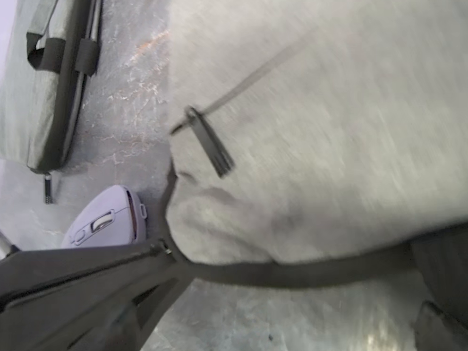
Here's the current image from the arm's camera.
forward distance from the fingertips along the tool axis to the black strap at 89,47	30 centimeters
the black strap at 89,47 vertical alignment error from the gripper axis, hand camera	up by 2 centimeters
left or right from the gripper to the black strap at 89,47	left
